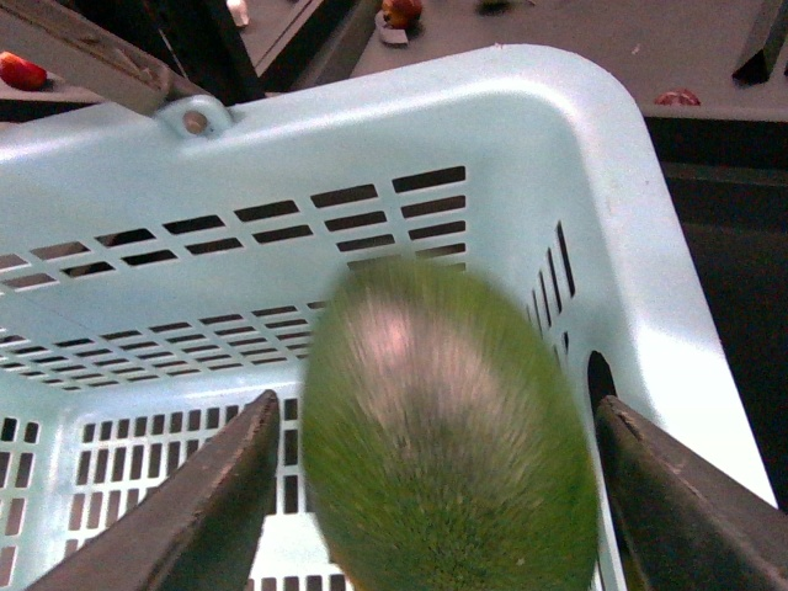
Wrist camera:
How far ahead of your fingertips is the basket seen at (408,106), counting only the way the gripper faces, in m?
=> 0.077 m.
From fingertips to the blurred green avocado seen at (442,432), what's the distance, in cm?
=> 1.0 cm.
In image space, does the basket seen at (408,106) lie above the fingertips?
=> Yes.
